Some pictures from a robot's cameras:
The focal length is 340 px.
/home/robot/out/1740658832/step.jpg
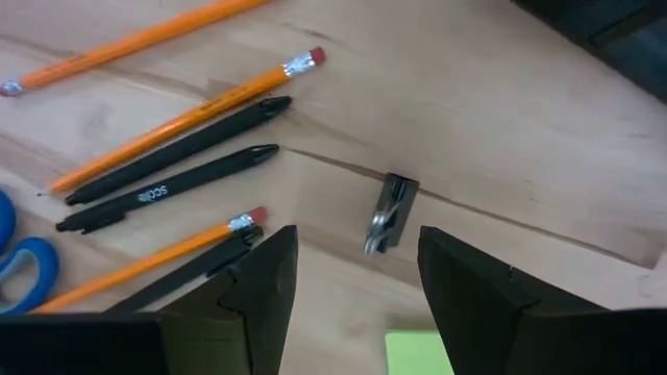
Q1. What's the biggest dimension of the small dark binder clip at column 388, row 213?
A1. approx. 3.7 centimeters

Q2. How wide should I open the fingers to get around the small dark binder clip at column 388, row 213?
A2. approx. 1.5 centimeters

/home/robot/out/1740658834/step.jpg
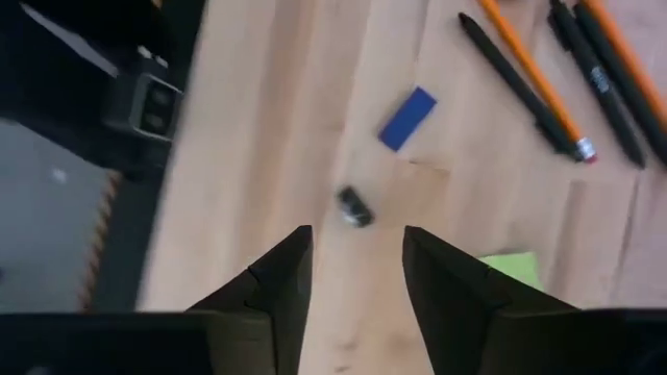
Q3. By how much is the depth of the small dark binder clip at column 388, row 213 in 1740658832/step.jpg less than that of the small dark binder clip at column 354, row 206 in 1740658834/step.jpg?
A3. 11.3 centimeters

